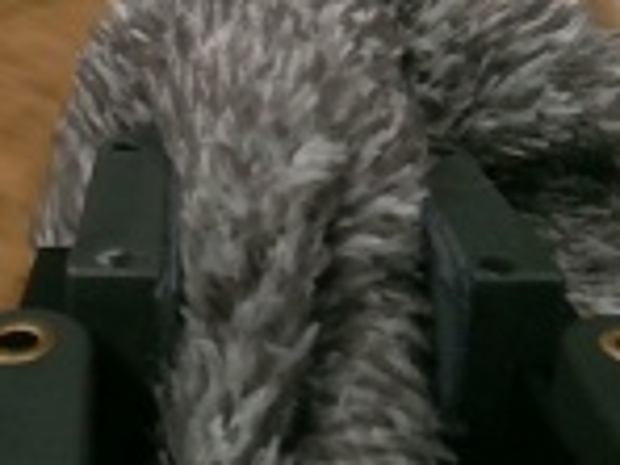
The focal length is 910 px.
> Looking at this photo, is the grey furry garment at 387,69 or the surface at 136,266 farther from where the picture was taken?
The grey furry garment at 387,69.
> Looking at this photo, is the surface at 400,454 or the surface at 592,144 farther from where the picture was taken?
The surface at 592,144.
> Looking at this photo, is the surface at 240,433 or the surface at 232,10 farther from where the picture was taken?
The surface at 232,10.
